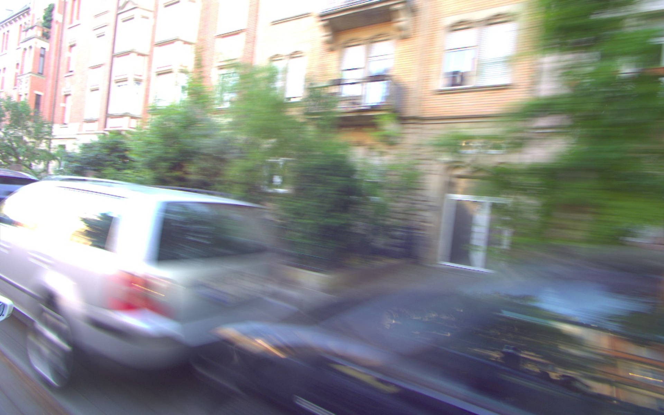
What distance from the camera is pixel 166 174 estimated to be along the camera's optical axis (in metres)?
8.12

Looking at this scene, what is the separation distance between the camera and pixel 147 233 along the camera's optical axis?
231 cm

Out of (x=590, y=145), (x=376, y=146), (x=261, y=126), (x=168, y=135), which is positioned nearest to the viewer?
(x=590, y=145)

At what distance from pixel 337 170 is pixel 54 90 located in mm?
30713

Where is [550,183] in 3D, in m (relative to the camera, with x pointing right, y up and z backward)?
(2.73, 0.41, -4.29)

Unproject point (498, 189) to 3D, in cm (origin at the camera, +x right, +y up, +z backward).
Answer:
(202, 32, -417)

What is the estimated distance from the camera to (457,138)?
12.7 ft

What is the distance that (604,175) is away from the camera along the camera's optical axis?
3.74 meters

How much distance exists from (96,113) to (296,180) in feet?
76.7

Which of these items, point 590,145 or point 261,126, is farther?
point 261,126

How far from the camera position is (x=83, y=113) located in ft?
76.8

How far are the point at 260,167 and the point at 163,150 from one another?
2.63 meters

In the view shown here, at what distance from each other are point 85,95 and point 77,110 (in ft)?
5.32

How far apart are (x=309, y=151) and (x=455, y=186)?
6372 millimetres

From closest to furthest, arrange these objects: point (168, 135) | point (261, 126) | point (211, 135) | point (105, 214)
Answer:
1. point (105, 214)
2. point (261, 126)
3. point (211, 135)
4. point (168, 135)

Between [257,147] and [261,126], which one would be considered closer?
[261,126]

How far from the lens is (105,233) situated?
282 centimetres

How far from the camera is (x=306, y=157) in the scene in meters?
6.37

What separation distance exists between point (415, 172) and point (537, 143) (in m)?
7.27

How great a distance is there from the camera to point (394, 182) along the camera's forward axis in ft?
32.8

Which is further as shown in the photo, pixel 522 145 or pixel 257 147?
pixel 257 147

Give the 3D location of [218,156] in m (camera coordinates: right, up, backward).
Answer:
(-2.75, 1.39, -8.17)

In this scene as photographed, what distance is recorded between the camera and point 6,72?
3203 centimetres
